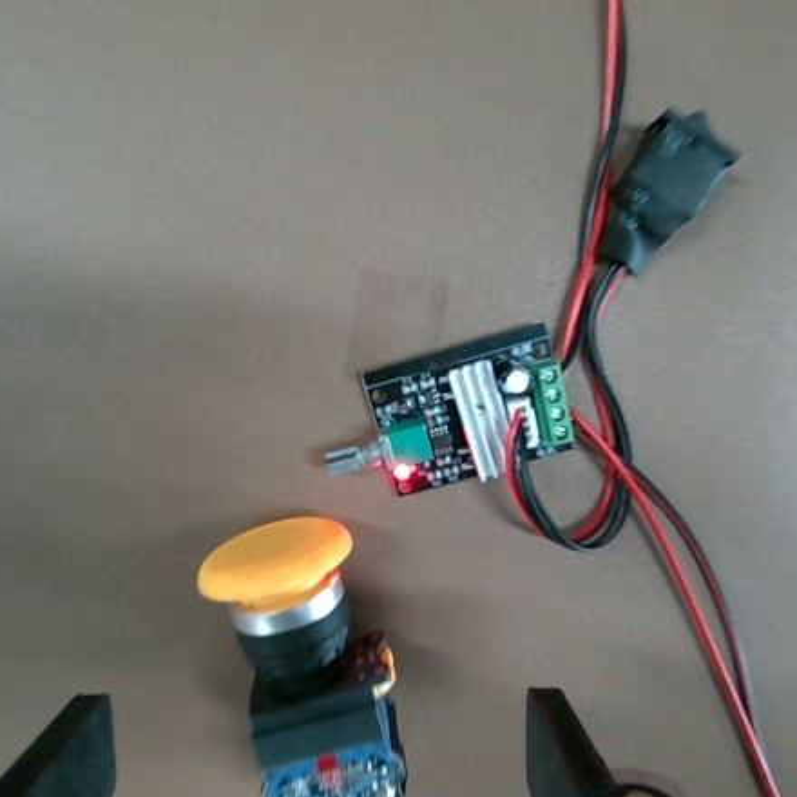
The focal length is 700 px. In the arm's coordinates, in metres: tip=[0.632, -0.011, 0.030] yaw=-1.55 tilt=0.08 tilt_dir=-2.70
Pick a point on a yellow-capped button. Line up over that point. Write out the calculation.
Yellow-capped button: at (299, 678)
Spot straight below the gripper: (325, 686)
Error right in the image: about -0.006 m
Error up in the image: about 0.002 m
Image right, in the arm's axes = (cos(yaw), sin(yaw)) = (cos(-1.55), sin(-1.55)) = (0.021, -1.000)
Image up, in the arm's axes = (-sin(yaw), cos(yaw)) = (1.000, 0.021)
Move = error right * image right + error up * image up = -0.006 * (0.021, -1.000) + 0.002 * (1.000, 0.021) = (0.002, 0.006) m
New position = tip + move = (0.632, -0.011) + (0.002, 0.006) = (0.634, -0.005) m
Length of the move = sqrt(0.002^2 + 0.006^2) = 0.006 m
Lined up before moving (within 0.02 m)? 0.006 < 0.02, so yes
